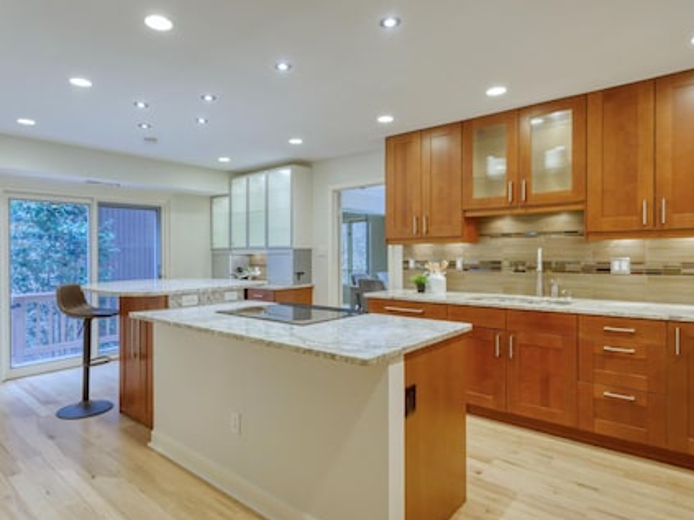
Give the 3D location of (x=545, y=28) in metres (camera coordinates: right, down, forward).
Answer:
(1.03, -1.20, 2.30)

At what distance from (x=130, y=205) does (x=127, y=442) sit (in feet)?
11.8

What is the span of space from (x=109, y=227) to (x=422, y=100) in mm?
4290

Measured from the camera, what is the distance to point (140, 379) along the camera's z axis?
10.8ft

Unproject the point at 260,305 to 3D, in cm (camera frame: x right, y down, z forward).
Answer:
(-60, 31, 292)

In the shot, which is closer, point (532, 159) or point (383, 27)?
point (383, 27)

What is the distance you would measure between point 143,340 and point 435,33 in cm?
288

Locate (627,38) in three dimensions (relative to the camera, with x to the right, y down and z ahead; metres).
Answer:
(1.53, -1.21, 2.43)

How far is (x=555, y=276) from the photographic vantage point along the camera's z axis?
12.1 ft

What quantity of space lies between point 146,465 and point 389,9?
2907mm

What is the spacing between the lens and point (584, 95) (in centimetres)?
325

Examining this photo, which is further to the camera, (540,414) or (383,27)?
(540,414)

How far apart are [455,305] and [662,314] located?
1.31m

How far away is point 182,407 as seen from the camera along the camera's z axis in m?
2.64

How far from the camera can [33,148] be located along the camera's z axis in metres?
4.20

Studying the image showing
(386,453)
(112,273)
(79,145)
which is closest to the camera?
(386,453)

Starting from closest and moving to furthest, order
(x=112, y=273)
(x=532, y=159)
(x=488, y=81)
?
(x=488, y=81)
(x=532, y=159)
(x=112, y=273)

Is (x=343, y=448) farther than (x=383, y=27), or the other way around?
(x=383, y=27)

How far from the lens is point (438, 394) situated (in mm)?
2065

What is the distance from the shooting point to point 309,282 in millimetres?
5547

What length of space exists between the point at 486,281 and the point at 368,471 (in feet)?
8.78

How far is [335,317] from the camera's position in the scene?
96.8 inches

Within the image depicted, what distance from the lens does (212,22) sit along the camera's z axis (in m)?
2.17
